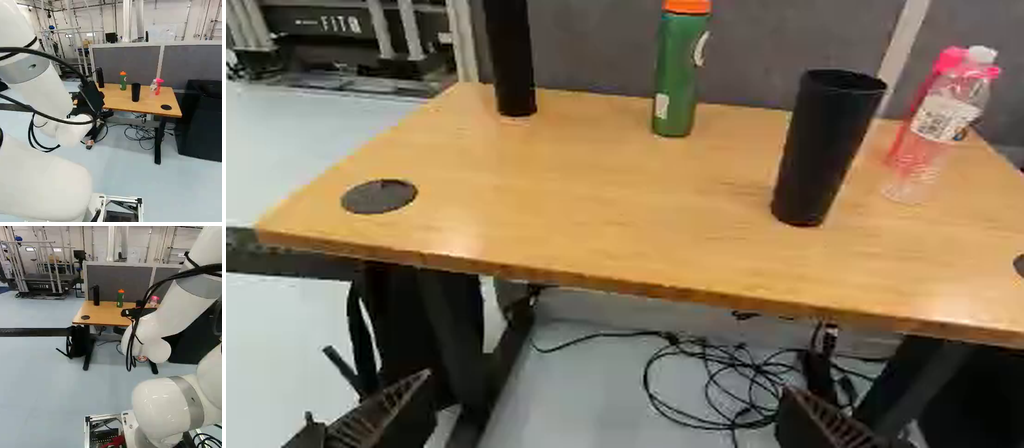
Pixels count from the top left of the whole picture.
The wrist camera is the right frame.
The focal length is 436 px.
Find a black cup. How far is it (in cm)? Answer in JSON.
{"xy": [826, 147], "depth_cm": 46.1}
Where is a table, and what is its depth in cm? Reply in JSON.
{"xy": [605, 248], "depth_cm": 50.0}
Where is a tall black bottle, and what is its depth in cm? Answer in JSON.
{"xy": [510, 36], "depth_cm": 68.8}
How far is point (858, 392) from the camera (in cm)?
116.8
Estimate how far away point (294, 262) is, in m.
1.510
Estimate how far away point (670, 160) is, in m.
0.666
